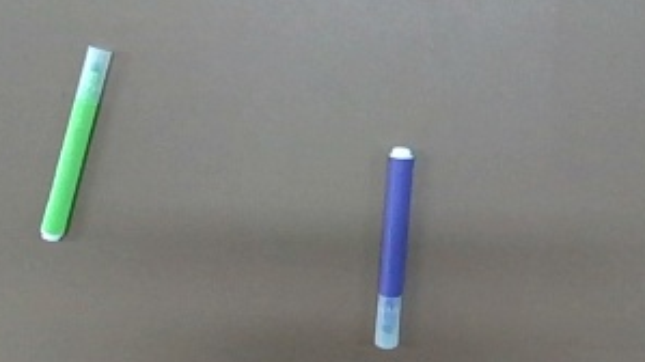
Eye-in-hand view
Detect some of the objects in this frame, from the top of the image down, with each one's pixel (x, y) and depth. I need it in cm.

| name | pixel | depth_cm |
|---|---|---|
| green marker | [83, 117] | 53.9 |
| blue marker | [400, 166] | 53.0 |

